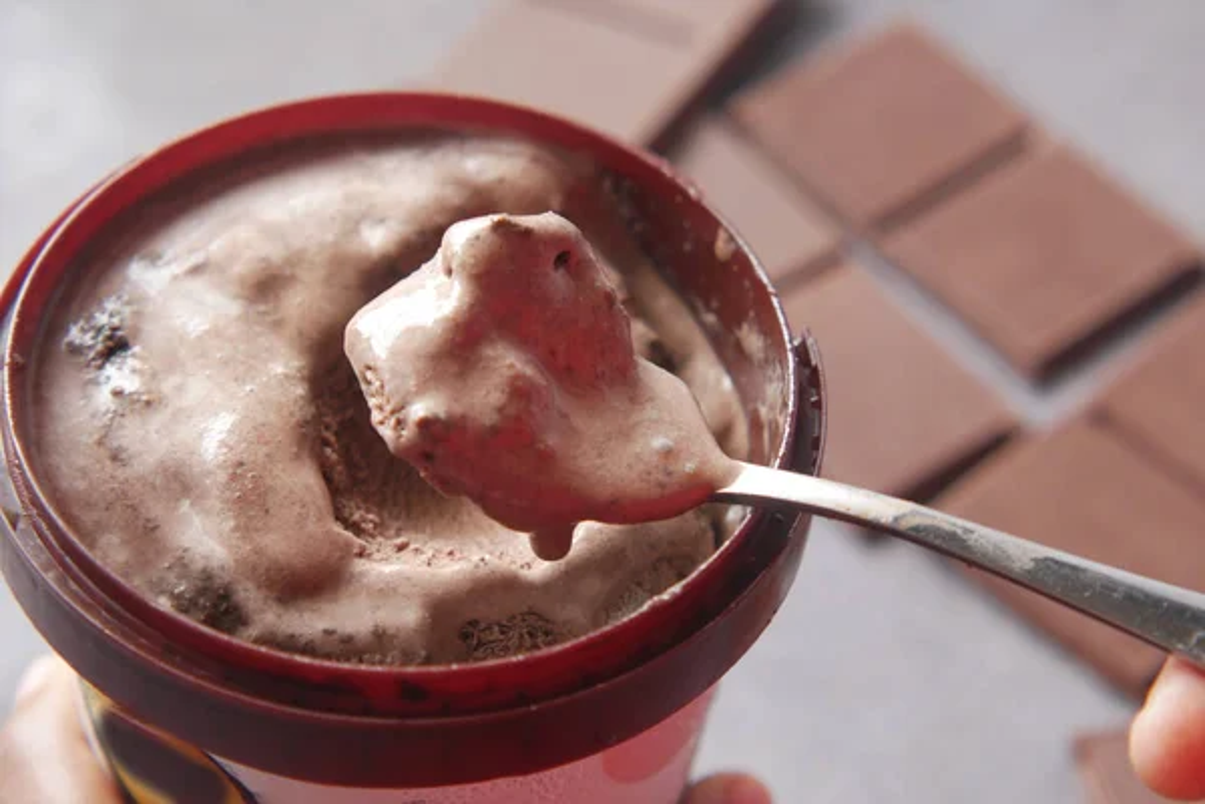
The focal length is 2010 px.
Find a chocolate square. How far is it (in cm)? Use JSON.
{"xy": [1045, 256], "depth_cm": 37.8}
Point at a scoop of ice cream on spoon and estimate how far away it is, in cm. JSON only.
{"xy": [529, 386], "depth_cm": 17.3}
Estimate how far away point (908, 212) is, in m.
0.388
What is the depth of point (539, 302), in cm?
17.6
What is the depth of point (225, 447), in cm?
18.1
